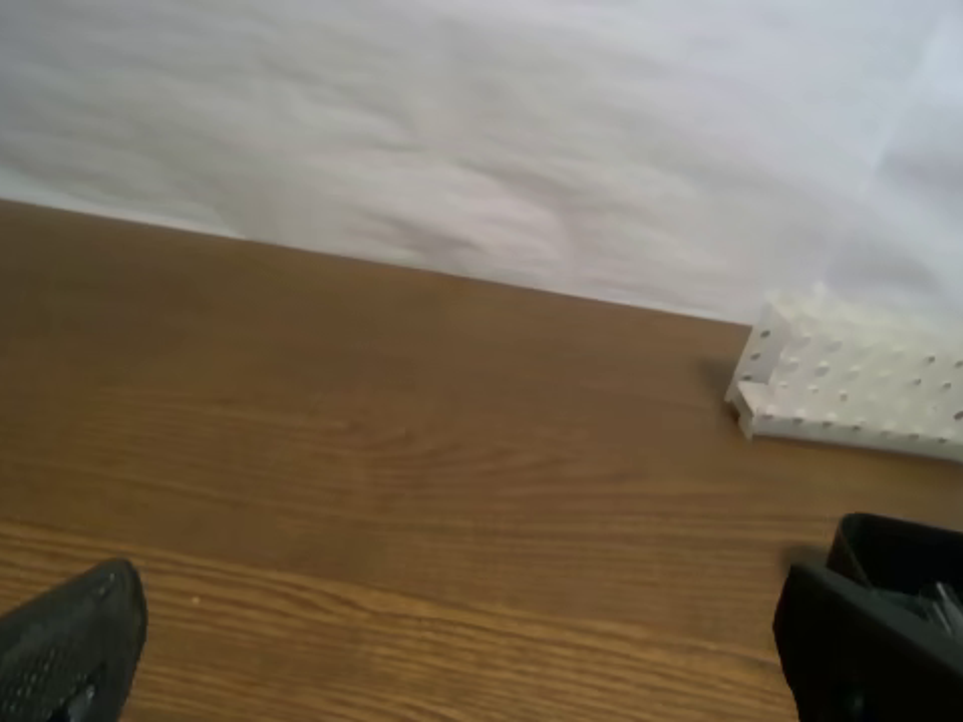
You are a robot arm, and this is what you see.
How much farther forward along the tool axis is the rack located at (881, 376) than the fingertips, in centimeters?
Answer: 32.7cm more.
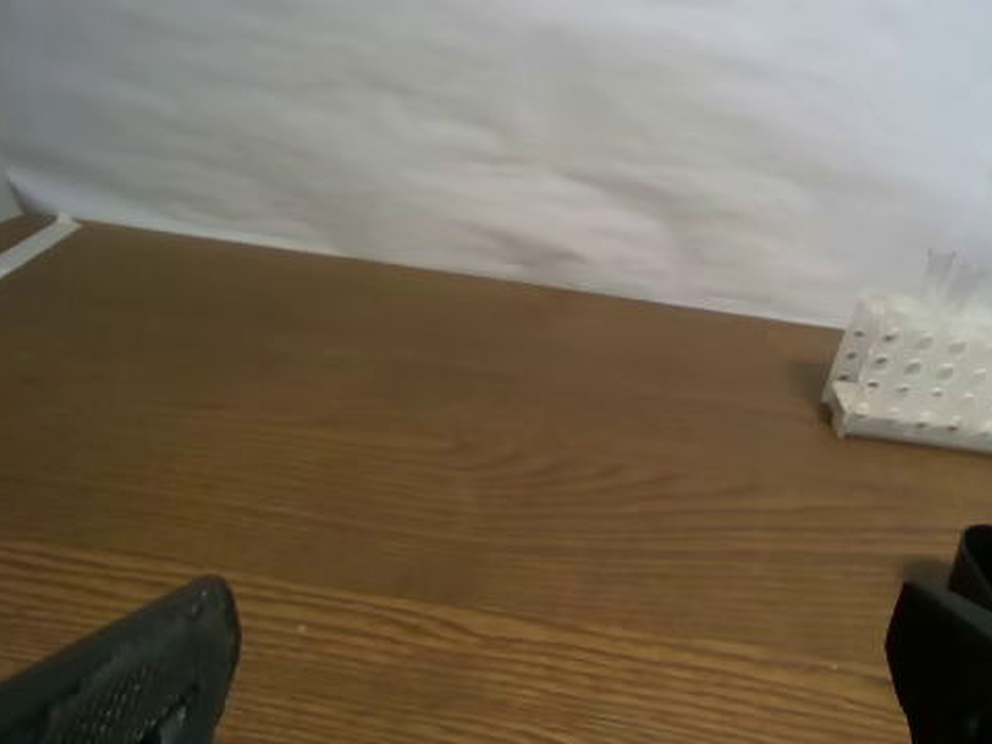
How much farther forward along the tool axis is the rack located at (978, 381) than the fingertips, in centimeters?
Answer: 32.9cm more.
